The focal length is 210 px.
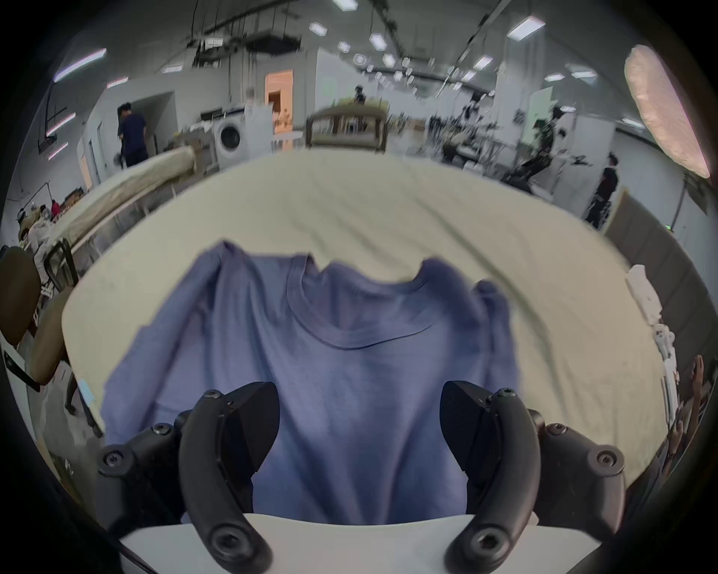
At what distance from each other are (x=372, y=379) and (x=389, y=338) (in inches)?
1.64

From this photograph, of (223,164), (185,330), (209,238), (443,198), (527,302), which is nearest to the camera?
(185,330)

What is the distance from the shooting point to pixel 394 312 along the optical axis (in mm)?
203

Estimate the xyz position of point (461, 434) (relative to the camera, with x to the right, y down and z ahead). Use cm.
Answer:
(4.4, 6.3, 7.0)

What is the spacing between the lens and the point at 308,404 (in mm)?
144

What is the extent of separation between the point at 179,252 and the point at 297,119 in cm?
762.3

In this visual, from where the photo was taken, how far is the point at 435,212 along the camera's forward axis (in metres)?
0.40

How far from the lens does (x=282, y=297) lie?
20.3 centimetres

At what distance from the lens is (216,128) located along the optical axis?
68.57 inches

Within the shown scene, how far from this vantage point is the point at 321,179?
500 mm

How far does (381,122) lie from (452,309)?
1650 millimetres

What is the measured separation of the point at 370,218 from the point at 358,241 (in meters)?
0.08

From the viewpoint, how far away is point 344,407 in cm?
14.6

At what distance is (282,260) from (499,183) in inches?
39.53

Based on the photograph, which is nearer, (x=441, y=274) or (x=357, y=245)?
(x=441, y=274)

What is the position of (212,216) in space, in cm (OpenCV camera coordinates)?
(-30.3, -14.6, 35.5)

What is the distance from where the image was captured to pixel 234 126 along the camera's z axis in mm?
1727

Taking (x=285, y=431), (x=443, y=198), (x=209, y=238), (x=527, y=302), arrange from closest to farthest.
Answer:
(x=285, y=431) < (x=527, y=302) < (x=209, y=238) < (x=443, y=198)

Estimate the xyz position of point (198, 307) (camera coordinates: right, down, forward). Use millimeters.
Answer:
(-179, 22, 191)

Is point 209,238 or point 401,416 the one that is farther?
point 209,238

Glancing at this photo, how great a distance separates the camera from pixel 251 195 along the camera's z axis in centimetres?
42.5

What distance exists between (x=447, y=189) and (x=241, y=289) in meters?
0.57

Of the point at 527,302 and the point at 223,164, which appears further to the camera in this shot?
the point at 223,164
